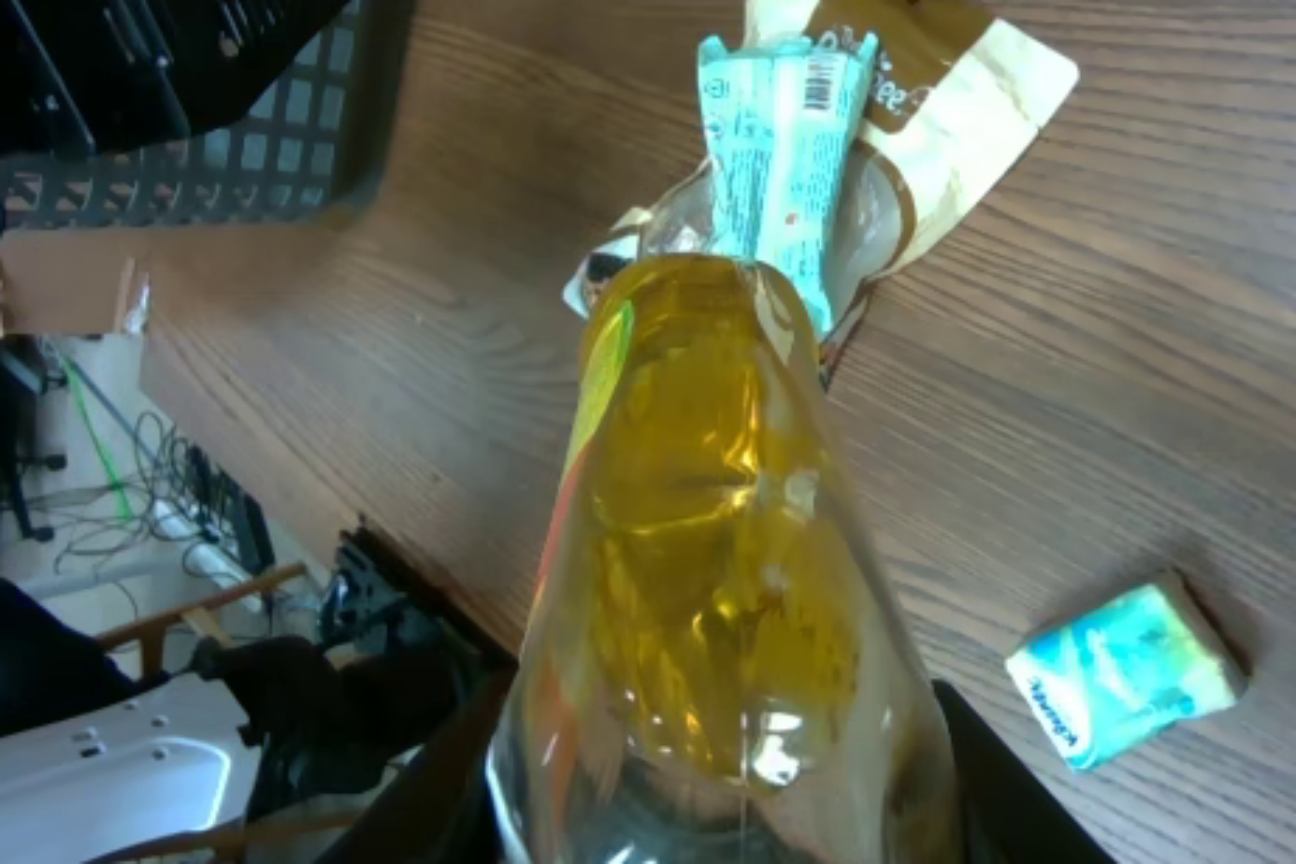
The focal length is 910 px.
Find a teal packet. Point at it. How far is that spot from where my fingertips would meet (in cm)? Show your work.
Where the fingertips would meet: at (746, 725), depth ≈ 9.5 cm
Teal packet: at (1123, 674), depth ≈ 33.9 cm
Ahead = object depth - fingertip depth = 33.9 - 9.5 = 24.4 cm
Right of the fingertips ≈ 14.0 cm
Down from the fingertips ≈ 7.1 cm
Distance = √(ahead² + right² + down²) = √(24.4² + 14.0² + 7.1²) = 29.0 cm
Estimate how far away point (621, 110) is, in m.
0.506
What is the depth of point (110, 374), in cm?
319.3
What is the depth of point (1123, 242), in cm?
35.7
